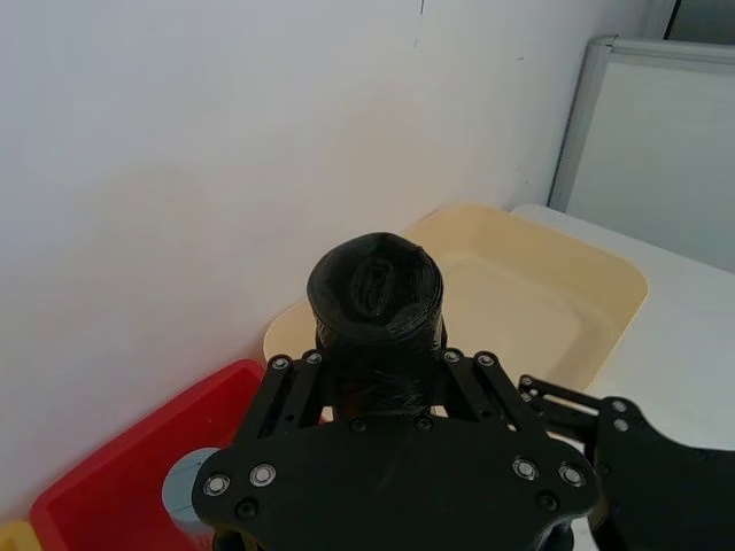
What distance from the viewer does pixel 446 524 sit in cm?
8.8

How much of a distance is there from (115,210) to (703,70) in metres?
0.74

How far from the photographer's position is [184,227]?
1.040 feet

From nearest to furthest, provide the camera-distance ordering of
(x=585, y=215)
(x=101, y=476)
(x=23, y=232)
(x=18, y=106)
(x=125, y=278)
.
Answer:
(x=18, y=106) < (x=23, y=232) < (x=125, y=278) < (x=101, y=476) < (x=585, y=215)

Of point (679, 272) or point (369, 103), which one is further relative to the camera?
point (679, 272)

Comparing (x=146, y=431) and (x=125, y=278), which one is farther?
(x=146, y=431)

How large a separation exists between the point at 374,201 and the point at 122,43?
0.27 meters

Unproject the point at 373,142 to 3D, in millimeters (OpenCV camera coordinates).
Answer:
(5, -130, 428)

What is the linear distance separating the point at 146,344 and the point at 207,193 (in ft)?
0.40

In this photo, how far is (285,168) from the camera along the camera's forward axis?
362 mm

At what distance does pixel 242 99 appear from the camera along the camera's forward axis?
307 millimetres

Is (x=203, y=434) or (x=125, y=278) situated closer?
(x=125, y=278)

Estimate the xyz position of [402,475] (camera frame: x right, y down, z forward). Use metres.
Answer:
(0.007, 0.043, 0.099)

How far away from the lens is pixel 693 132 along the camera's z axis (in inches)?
25.65

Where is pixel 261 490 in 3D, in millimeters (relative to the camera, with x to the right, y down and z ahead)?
(-23, 45, 96)

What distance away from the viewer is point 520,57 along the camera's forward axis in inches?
21.91

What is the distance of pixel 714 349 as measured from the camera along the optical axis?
1.585ft

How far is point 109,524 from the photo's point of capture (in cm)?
34.5

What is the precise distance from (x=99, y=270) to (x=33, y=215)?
0.167ft

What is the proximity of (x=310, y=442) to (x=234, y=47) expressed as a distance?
0.878ft

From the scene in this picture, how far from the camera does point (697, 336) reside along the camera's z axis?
499 mm

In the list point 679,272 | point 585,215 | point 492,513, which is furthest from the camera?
point 585,215

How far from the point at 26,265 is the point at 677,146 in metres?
0.80
